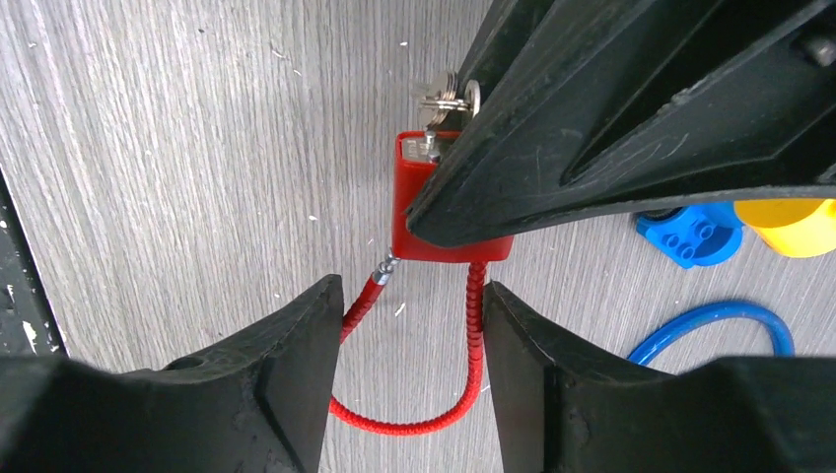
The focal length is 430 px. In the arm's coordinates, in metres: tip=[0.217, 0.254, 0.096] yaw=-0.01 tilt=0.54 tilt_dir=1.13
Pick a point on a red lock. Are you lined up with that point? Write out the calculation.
Red lock: at (413, 169)
Going straight down, the gripper lands at: (376, 209)
Error right in the image: about -0.006 m (measured in the arm's xy plane; from this camera angle, the point appears right of the landing spot)
Error up in the image: about 0.049 m
Image right, in the arm's axes = (cos(yaw), sin(yaw)) = (cos(-0.01), sin(-0.01)) = (1.000, -0.010)
Image up, in the arm's axes = (-sin(yaw), cos(yaw)) = (0.010, 1.000)
Move = error right * image right + error up * image up = -0.006 * (1.000, -0.010) + 0.049 * (0.010, 1.000) = (-0.006, 0.049) m
Target = tip + move = (0.217, 0.254) + (-0.006, 0.049) = (0.211, 0.303) m
Length of the move = sqrt((-0.006)^2 + 0.049^2) = 0.049 m
Lined up (within 0.02 m)? 0.049 >= 0.02, so no
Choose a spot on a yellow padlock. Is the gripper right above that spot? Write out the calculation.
Yellow padlock: at (794, 222)
Going straight down, the gripper lands at: (376, 209)
Error right in the image: about 0.186 m
Error up in the image: about 0.004 m
Image right, in the arm's axes = (cos(yaw), sin(yaw)) = (cos(-0.01), sin(-0.01)) = (1.000, -0.010)
Image up, in the arm's axes = (-sin(yaw), cos(yaw)) = (0.010, 1.000)
Move = error right * image right + error up * image up = 0.186 * (1.000, -0.010) + 0.004 * (0.010, 1.000) = (0.186, 0.002) m
Target = tip + move = (0.217, 0.254) + (0.186, 0.002) = (0.403, 0.256) m
Length of the move = sqrt(0.186^2 + 0.002^2) = 0.186 m
Lined up (within 0.02 m)? 0.186 >= 0.02, so no
